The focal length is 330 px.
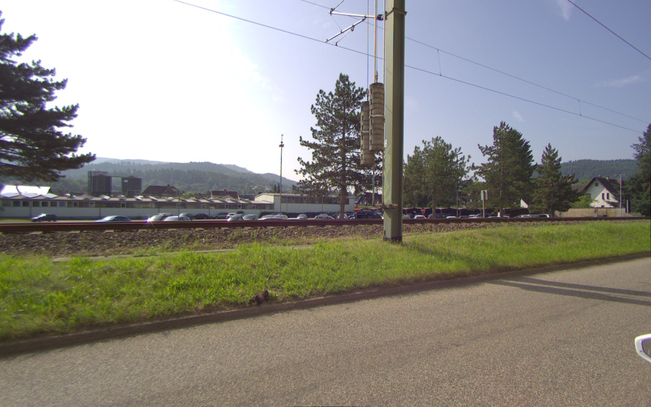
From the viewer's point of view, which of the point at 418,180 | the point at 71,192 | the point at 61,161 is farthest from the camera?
the point at 71,192

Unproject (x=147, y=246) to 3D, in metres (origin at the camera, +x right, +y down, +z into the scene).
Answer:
(-3.53, 0.77, 6.52)

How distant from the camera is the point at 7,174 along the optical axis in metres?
21.3

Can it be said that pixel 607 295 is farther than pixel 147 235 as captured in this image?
No

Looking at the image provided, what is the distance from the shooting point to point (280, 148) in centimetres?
6094

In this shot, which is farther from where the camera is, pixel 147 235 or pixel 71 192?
pixel 71 192

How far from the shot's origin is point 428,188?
35253 millimetres

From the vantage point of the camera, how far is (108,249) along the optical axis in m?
6.65

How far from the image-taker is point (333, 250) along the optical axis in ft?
23.5

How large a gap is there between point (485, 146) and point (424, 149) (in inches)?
450

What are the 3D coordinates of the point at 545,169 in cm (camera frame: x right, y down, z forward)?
(2955, -485, 4548)

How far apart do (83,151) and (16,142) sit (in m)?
5.66

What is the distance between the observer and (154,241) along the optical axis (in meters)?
7.22

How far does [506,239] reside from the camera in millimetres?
9849

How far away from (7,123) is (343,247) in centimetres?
1879

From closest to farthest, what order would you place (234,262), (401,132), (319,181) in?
(234,262), (401,132), (319,181)

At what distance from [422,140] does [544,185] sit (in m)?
22.2

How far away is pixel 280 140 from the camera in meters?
60.8

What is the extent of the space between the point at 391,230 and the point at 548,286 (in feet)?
12.0

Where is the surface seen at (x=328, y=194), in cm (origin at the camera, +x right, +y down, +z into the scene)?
(3, -103, 3063)

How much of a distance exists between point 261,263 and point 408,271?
9.06 feet

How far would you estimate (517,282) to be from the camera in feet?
22.0

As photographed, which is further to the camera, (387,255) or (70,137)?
(70,137)
